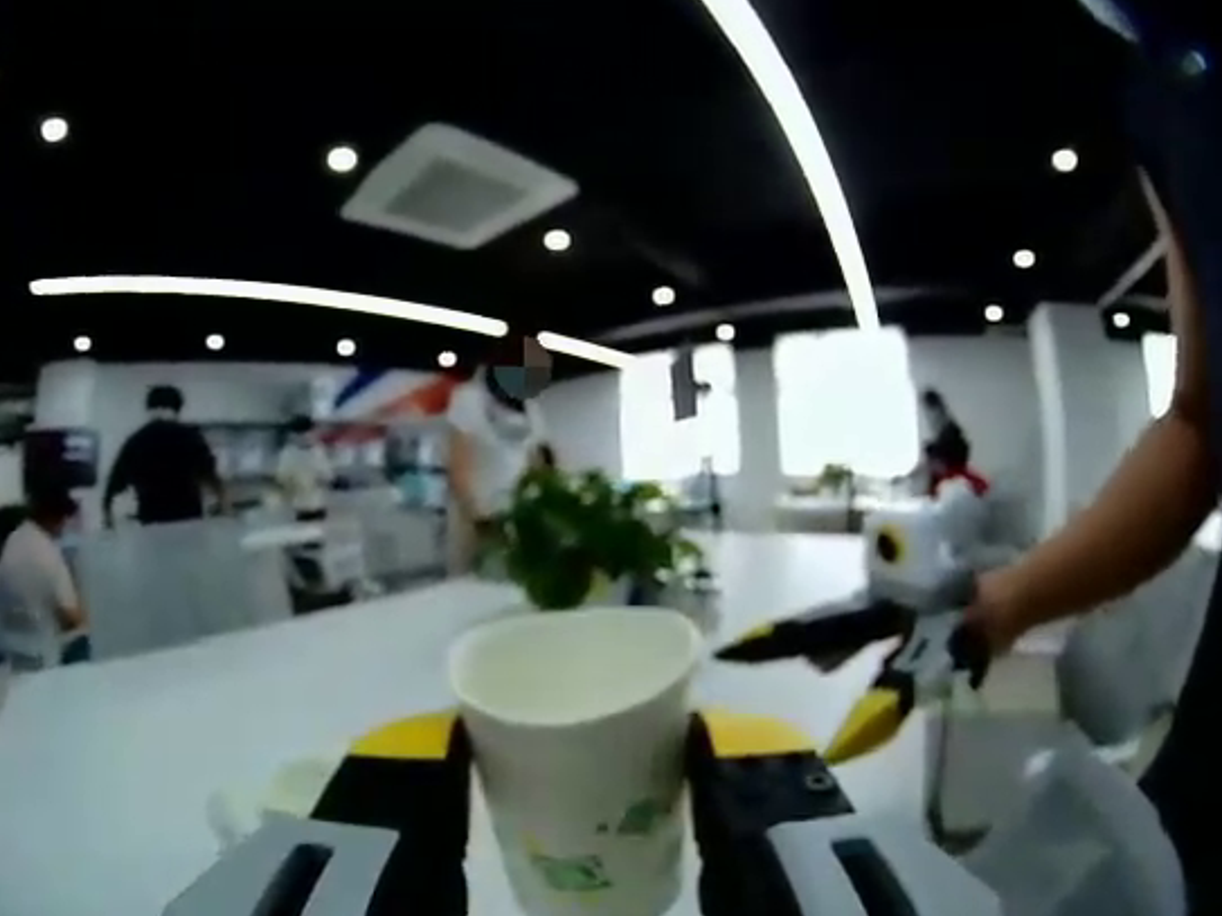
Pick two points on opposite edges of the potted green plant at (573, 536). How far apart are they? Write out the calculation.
Real size ≈ 33.4 cm
Edges: (493, 536), (685, 536)
Size in the image = 685 − 493 = 192 px
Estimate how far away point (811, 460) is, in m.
5.027
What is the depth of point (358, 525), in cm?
256.2
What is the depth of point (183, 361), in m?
3.560
